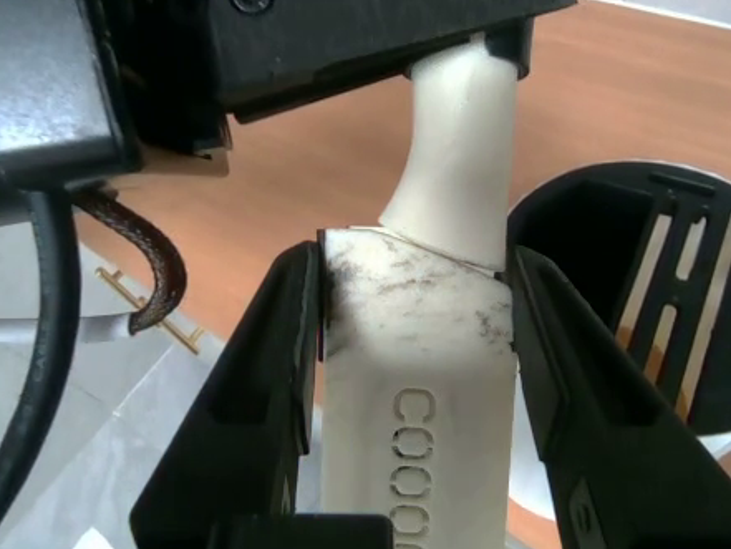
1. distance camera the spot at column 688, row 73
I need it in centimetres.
63.1cm
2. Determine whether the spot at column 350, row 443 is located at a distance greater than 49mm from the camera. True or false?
true
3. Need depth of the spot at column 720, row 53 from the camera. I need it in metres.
0.639m
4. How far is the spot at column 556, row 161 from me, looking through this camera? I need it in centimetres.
58.3cm
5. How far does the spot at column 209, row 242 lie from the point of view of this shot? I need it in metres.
0.603m
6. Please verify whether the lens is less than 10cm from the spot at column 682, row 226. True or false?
false
